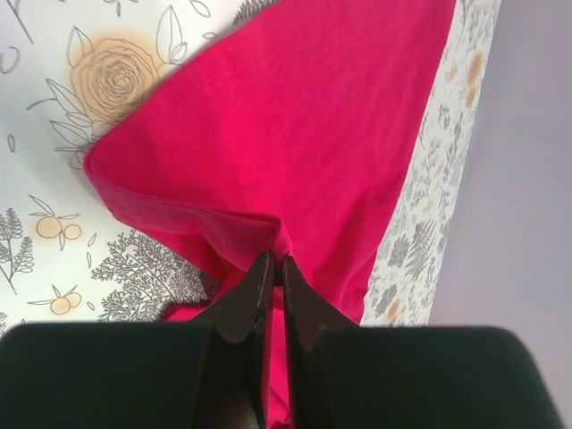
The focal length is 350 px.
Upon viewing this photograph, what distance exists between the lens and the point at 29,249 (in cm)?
16.6

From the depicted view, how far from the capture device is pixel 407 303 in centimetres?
65.2

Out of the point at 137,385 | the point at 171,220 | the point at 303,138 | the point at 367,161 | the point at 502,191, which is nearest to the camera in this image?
the point at 137,385

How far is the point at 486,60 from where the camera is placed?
46.3 cm

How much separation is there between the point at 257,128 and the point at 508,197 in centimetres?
52.0

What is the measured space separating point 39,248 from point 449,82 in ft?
1.43

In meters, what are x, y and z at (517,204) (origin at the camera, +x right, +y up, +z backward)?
(0.390, 0.022, -0.565)

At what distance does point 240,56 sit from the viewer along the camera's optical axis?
0.660 feet

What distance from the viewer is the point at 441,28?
1.078 feet

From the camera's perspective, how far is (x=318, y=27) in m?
0.23

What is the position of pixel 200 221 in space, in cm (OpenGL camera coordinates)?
(-3.6, -0.2, -16.1)

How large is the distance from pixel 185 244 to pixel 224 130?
0.241 feet

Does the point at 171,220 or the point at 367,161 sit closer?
the point at 171,220

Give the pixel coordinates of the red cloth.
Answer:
(304,152)

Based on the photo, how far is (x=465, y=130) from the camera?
0.51m

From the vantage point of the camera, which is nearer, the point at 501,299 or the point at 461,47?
the point at 461,47

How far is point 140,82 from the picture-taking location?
17.2cm

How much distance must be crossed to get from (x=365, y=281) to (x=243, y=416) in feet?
1.25
